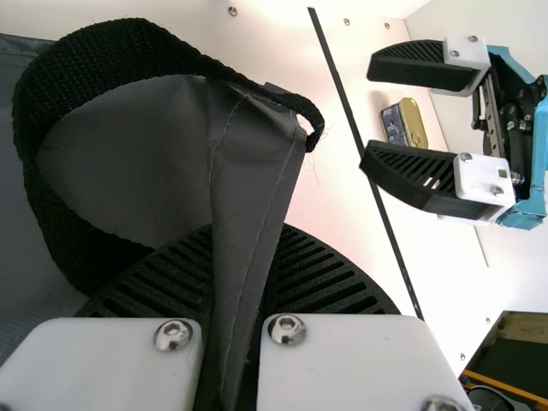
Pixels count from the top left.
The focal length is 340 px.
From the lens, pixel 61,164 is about 23.5 cm away.
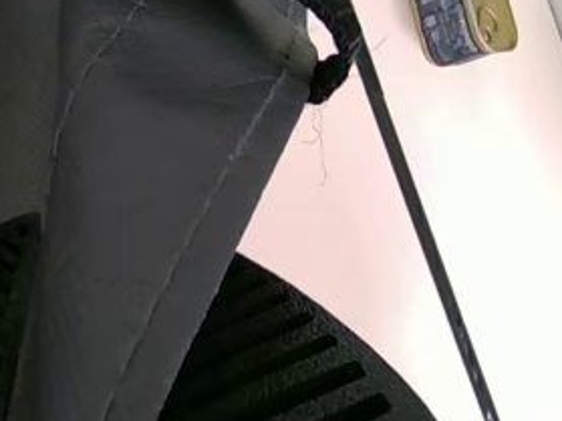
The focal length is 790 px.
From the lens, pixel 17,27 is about 32.8 cm away.
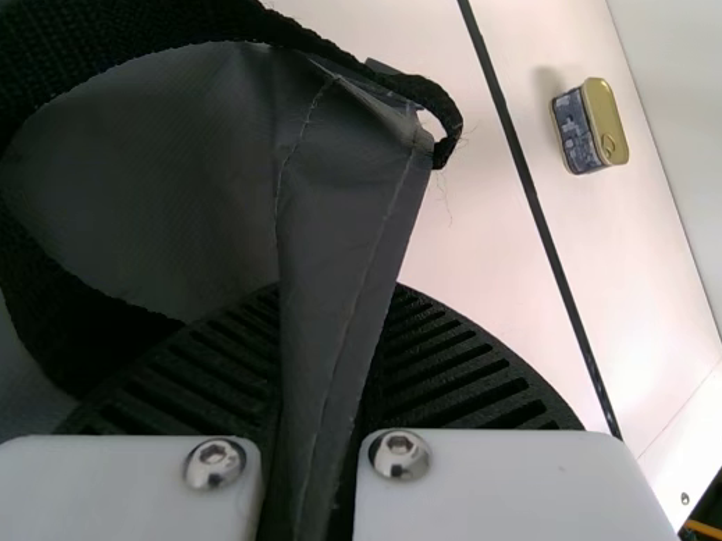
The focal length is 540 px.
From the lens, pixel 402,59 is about 48.3 cm away.
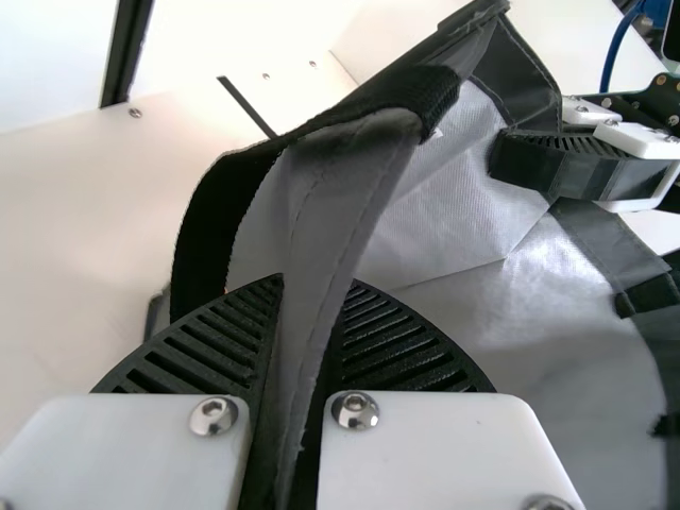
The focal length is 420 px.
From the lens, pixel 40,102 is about 43.1 cm away.
